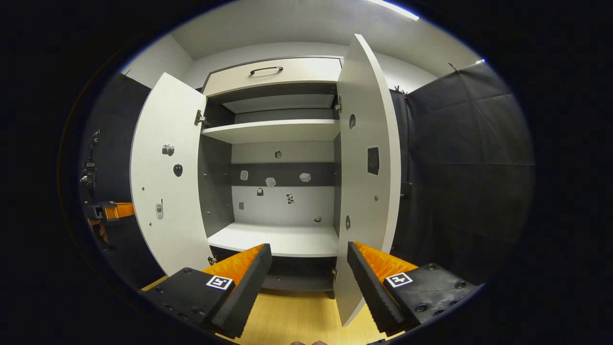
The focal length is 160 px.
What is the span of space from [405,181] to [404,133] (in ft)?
1.287

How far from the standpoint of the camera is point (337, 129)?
0.458 metres

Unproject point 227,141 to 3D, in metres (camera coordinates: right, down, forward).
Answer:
(-0.337, -0.168, 0.571)

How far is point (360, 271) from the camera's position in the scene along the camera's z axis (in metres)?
0.093

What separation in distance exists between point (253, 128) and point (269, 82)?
0.579ft

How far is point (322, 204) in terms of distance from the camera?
69.0 cm

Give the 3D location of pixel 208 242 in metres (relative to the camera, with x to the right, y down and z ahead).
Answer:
(-0.337, 0.255, 0.398)

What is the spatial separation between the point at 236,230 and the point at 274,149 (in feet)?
1.430

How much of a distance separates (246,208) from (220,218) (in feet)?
0.513

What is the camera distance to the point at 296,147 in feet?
2.227

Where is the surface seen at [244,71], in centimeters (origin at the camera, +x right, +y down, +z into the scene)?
(-21.9, -41.0, 37.6)

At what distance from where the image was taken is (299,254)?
395 mm

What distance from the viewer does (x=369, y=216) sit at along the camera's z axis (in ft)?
0.666

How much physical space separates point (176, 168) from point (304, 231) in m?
0.532

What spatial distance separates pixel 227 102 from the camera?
18.69 inches

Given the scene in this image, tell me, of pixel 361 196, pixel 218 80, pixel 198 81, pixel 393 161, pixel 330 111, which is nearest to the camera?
pixel 393 161

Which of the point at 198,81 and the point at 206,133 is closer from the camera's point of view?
the point at 206,133

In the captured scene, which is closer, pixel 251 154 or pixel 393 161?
pixel 393 161

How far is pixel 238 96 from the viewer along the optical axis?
0.439 m

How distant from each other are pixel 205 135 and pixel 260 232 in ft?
1.527

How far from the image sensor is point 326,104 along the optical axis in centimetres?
58.4

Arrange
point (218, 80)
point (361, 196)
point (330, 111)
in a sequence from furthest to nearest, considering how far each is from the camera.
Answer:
point (330, 111) > point (218, 80) > point (361, 196)

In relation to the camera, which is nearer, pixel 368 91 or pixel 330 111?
pixel 368 91
